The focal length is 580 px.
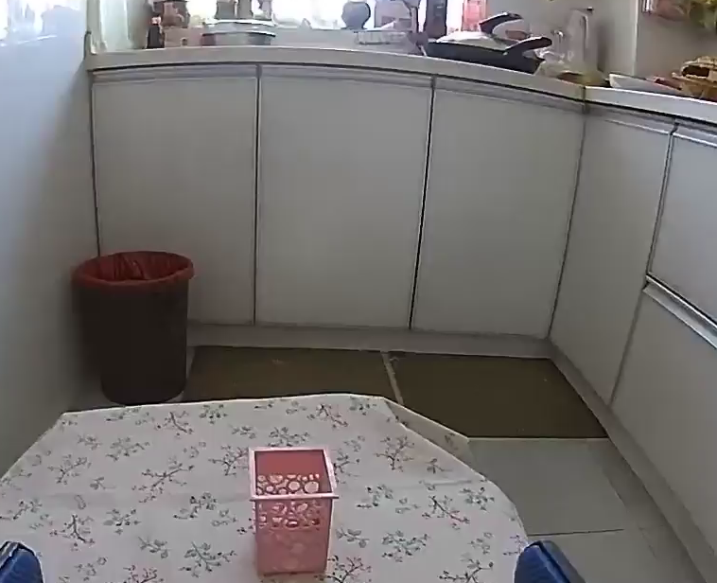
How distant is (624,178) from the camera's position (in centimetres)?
120.1

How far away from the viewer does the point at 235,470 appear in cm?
64.1

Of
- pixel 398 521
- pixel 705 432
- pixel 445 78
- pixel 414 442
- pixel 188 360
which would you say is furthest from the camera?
pixel 188 360

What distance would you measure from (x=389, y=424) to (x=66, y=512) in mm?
417

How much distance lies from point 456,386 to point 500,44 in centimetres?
91.3

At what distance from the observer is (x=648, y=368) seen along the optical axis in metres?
1.083

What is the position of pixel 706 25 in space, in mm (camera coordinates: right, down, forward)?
(1067, -845, 1408)

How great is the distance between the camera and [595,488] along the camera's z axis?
1086 mm

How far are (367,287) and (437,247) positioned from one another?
0.204m

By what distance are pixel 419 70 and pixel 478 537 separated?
3.463ft

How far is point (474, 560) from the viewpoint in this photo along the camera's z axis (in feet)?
1.776

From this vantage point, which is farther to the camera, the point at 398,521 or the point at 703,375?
the point at 703,375

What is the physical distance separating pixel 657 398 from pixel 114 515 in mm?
992

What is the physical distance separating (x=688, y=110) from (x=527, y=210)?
56.8cm

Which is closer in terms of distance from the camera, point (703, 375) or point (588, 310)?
point (703, 375)

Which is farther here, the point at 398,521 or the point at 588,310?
the point at 588,310

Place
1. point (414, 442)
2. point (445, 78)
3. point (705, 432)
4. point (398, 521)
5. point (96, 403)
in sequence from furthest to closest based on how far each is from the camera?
point (445, 78), point (96, 403), point (705, 432), point (414, 442), point (398, 521)

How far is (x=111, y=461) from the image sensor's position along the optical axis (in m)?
0.632

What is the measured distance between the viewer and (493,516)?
2.006 feet

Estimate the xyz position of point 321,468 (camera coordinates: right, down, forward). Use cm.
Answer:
(-3.4, 16.5, 53.1)

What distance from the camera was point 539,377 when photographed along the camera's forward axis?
5.015 ft

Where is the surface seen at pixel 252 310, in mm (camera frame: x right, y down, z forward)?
(-271, 48, 1477)

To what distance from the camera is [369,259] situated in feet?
4.774
